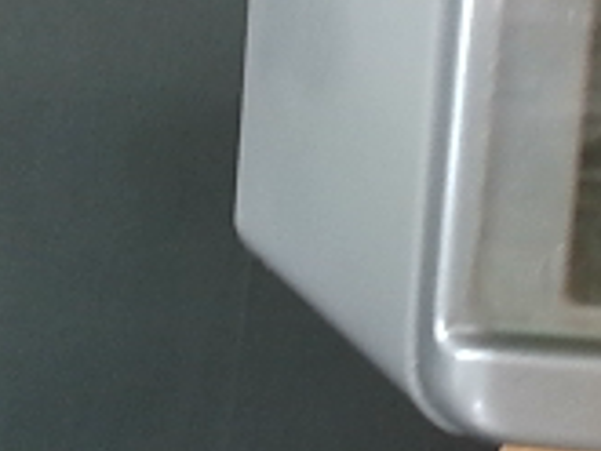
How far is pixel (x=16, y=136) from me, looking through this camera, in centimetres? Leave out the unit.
57.0

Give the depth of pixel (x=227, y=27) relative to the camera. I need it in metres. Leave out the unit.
0.565

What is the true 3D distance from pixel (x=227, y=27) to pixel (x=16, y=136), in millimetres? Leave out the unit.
120

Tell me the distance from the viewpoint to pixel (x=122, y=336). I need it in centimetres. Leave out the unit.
63.7

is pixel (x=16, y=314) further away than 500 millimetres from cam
yes

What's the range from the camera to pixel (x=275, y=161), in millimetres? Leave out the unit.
330

